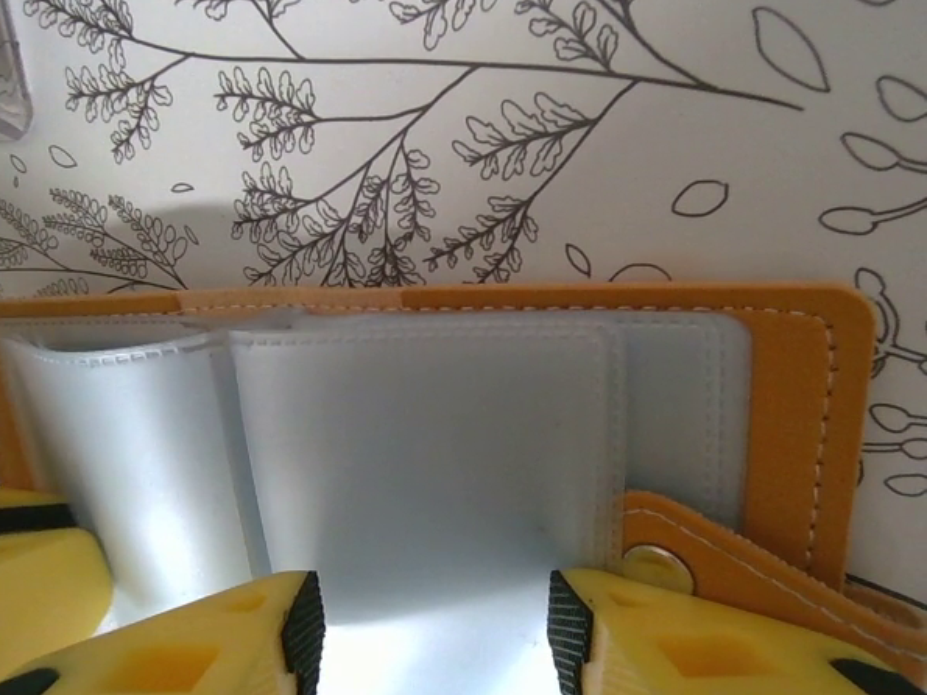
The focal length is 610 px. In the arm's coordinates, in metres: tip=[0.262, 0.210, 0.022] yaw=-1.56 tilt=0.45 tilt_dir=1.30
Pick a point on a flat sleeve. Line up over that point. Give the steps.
Flat sleeve: pixel (429, 443)
Where the gripper would land: (446, 588)
Offset right in the picture ~ -0.002 m
Offset up in the picture ~ 0.025 m
Picture right, in the arm's axes = (cos(yaw), sin(yaw)) = (cos(-1.56), sin(-1.56)) = (0.011, -1.000)
Picture up, in the arm's axes = (-sin(yaw), cos(yaw)) = (1.000, 0.011)
Move = offset right * picture right + offset up * picture up = -0.002 * (0.011, -1.000) + 0.025 * (1.000, 0.011) = (0.025, 0.002) m
Target = tip + move = (0.262, 0.210) + (0.025, 0.002) = (0.287, 0.212) m
Distance to move = sqrt(0.025**2 + 0.002**2) = 0.025 m
Lined up before moving (within 0.02 m)? 0.025 >= 0.02, so no
